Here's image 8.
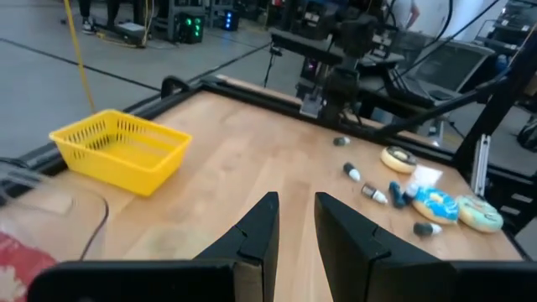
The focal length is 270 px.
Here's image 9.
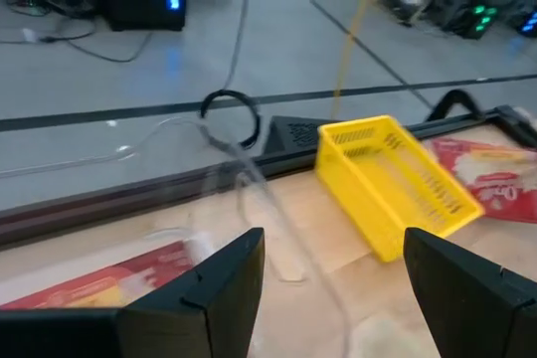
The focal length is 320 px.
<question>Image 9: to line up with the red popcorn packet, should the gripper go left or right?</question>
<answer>right</answer>
